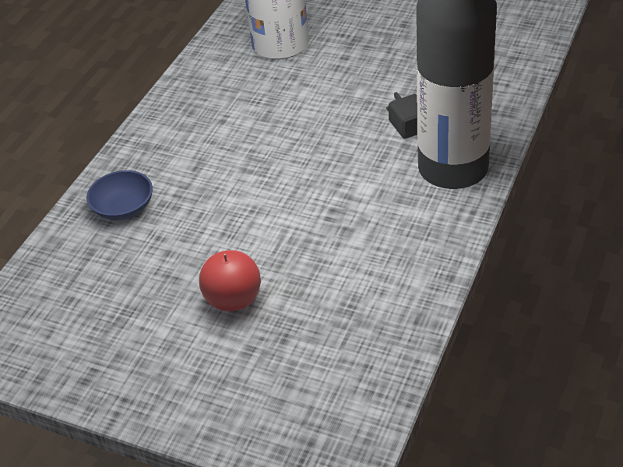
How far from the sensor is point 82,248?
4.141ft

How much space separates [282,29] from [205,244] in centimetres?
37.6

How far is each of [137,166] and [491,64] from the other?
0.477m

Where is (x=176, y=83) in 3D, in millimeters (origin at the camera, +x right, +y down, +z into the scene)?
(-191, -212, 1484)

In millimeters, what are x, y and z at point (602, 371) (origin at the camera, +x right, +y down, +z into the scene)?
(515, 245, 1858)

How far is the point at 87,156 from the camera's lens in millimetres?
2397

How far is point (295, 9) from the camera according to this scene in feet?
4.770

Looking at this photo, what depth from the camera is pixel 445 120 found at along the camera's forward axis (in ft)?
3.974

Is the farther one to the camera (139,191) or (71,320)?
(139,191)

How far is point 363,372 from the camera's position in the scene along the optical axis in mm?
1097

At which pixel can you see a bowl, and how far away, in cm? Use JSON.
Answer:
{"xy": [120, 194], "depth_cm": 131.9}

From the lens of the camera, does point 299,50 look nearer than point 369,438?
No

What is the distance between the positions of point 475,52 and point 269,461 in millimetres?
489

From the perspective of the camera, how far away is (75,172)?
2.362 meters

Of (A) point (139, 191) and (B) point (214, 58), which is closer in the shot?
(A) point (139, 191)

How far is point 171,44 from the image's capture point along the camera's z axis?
269.1 centimetres

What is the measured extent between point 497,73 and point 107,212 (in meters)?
0.563

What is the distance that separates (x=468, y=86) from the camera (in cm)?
117.6
